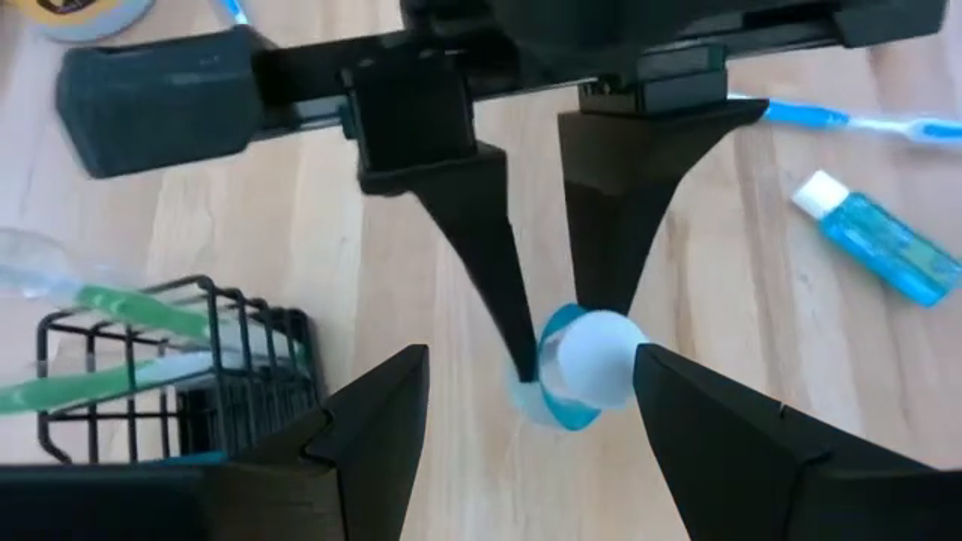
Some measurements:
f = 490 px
Are my finger tips less than 0.1 metres off from the white cap seen at (x=822, y=193)?
Answer: no
You're looking through the wrist camera. How would you move to aim straight at the toothbrush seen at (x=923, y=129)?
Answer: 0.255 metres to the right, 0.039 metres up
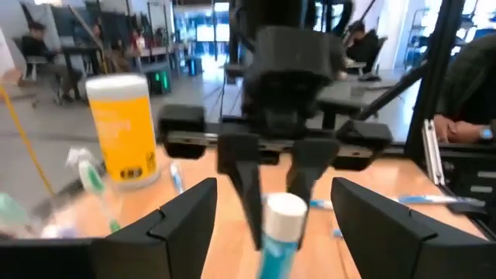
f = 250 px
Are my finger tips less than 0.1 metres off from the toothbrush seen at (x=94, y=185)?
Answer: no
You're looking through the wrist camera. How would you move to aim straight at the teal toothpaste tube seen at (x=284, y=213)?
Answer: 0.009 metres to the right, 0.028 metres down
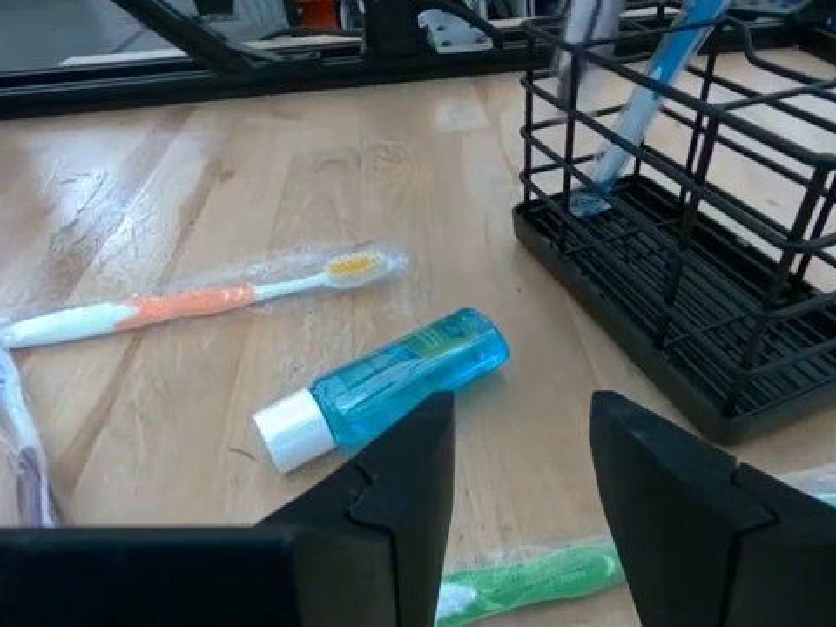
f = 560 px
Are my finger tips less than 0.4 metres off from the toothbrush seen at (x=91, y=321)?
Answer: yes
